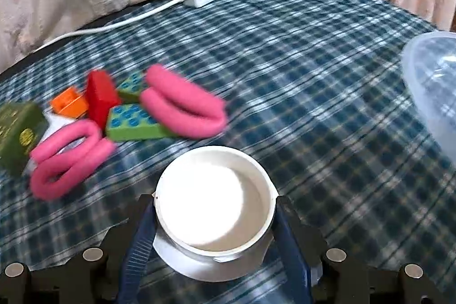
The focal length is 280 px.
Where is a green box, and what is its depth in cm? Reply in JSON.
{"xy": [128, 121], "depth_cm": 21.7}
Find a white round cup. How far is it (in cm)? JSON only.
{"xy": [215, 198], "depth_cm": 11.5}
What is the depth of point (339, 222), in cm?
15.2
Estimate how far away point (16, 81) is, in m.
0.37
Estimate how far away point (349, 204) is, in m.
0.16
